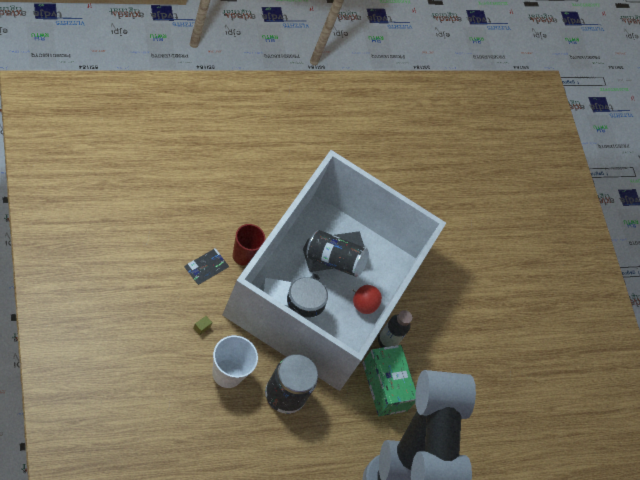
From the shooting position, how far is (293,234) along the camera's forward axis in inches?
109.49

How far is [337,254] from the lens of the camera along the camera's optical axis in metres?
2.632

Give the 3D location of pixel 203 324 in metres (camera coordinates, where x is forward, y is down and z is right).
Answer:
(2.596, 0.178, -0.246)

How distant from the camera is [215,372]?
2.525 meters

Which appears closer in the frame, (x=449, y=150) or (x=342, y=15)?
(x=449, y=150)

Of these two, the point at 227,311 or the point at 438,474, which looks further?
the point at 227,311

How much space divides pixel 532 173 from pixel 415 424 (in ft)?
3.096

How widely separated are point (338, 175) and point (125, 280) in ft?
1.721

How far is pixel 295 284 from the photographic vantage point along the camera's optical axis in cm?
261.7

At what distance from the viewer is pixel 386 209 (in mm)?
2749

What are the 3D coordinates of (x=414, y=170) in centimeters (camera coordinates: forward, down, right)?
(295.1, -16.7, 22.6)

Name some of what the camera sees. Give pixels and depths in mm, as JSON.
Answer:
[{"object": "bottle", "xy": [395, 329], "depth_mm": 2624}, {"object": "jar", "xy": [291, 383], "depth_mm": 2477}]

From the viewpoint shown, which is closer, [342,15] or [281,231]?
[281,231]

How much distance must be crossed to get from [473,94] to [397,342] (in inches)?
30.16

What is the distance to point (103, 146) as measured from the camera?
9.092 ft

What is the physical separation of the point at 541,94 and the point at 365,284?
30.49 inches

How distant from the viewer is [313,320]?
8.827 feet

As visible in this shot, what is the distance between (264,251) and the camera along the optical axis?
8.368ft
